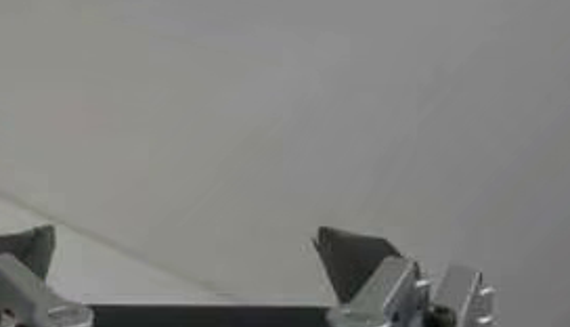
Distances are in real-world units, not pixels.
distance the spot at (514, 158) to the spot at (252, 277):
232mm.
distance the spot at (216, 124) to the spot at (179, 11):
100mm.
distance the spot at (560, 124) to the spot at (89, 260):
388mm.
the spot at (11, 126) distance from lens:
586mm.
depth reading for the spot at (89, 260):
568mm.
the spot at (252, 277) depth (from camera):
612mm.
